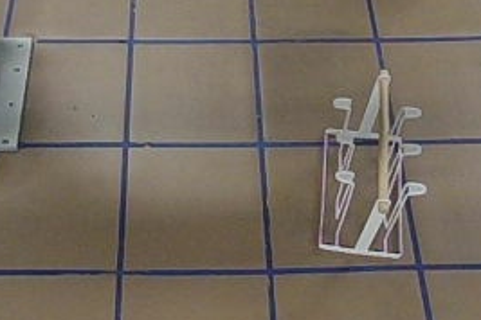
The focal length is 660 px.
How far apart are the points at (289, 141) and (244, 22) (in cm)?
28.8
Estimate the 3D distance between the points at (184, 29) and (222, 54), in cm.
9.7
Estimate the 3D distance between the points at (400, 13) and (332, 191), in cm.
44.4
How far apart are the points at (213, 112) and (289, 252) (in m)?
0.303
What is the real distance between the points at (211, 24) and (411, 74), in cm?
39.6
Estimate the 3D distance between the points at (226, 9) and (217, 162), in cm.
36.1
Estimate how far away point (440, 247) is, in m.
1.079
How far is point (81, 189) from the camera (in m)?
1.140
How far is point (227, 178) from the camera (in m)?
1.147
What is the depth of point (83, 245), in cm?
108.5
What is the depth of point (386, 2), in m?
1.345
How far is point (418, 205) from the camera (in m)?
1.115
